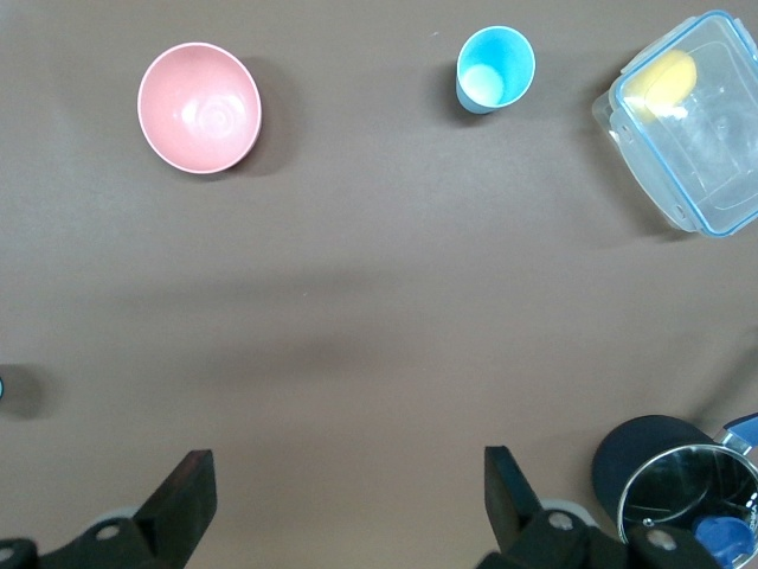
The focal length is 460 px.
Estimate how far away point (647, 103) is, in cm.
48.2
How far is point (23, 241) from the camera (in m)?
0.568
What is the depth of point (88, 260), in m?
0.570
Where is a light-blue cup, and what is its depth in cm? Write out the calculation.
Position in the image: (495, 59)
Opposite edges: (495, 26), (495, 109)
Size in the image = 109 − 26 = 83 px
Actual size ≈ 9.0 cm
Distance = focal length × actual size / size in the image = 460 × 9.0 / 83 = 49.9 cm
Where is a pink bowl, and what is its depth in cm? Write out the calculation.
Position in the image: (198, 100)
Opposite edges: (156, 151), (242, 65)
Size in the image = √((242 − 156)² + (151 − 65)²) = 122 px
Actual size ≈ 13.4 cm
Distance = focal length × actual size / size in the image = 460 × 13.4 / 122 = 50.5 cm
